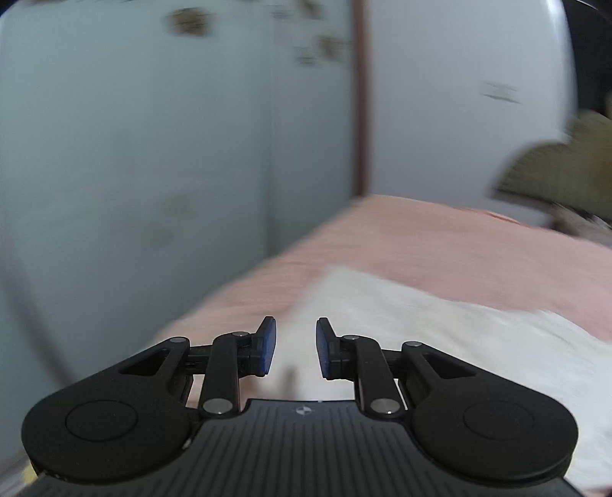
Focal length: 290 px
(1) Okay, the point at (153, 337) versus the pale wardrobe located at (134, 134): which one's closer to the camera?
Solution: the pale wardrobe located at (134, 134)
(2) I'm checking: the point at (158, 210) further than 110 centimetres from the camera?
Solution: no
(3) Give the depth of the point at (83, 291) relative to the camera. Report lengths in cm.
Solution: 45.5 centimetres
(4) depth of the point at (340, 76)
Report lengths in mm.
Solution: 1268 millimetres
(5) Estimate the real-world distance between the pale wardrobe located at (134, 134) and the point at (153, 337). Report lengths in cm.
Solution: 48.3 centimetres
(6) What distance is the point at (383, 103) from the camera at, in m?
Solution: 1.460 metres
